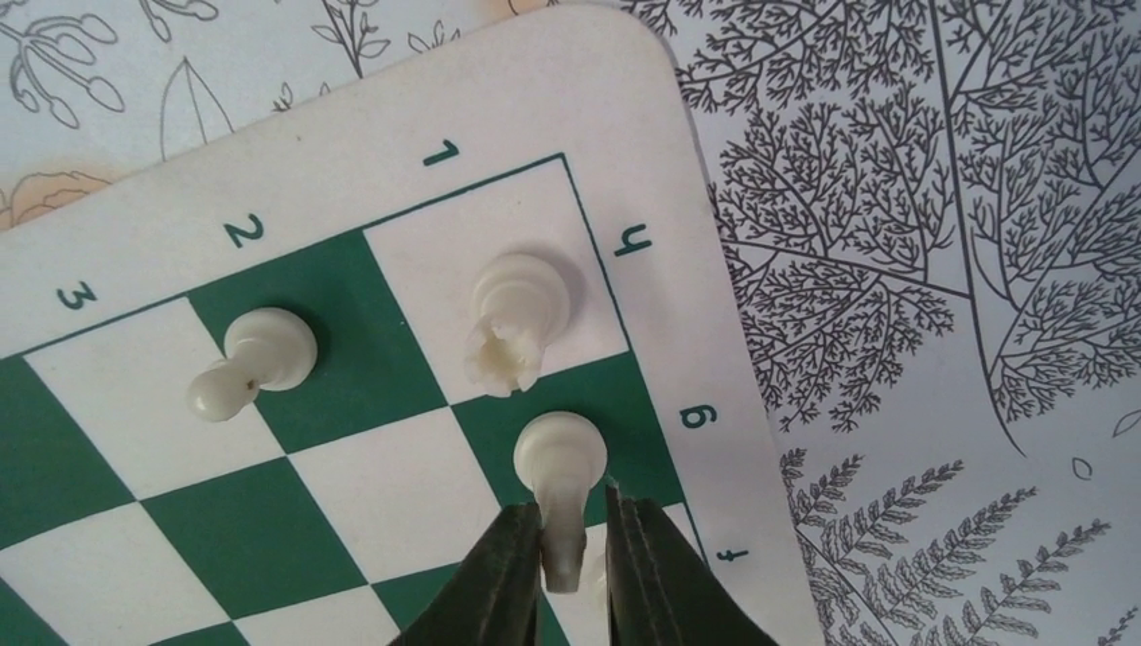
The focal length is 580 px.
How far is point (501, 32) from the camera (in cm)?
8.9
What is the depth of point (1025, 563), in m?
0.127
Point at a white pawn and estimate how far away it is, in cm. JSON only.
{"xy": [271, 343], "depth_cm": 10.2}
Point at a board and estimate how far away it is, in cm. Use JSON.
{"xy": [279, 525], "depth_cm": 12.5}
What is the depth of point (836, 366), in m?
0.110
